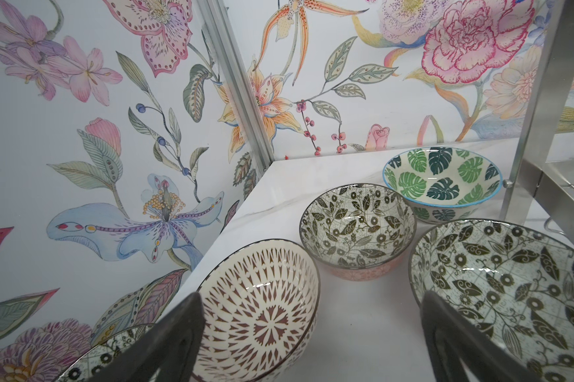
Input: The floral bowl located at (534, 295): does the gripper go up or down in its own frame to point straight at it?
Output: Down.
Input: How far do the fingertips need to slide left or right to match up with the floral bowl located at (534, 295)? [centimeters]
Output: Right by 17.0 centimeters.
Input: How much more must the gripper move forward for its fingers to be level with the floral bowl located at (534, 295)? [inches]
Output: 2.0 inches.
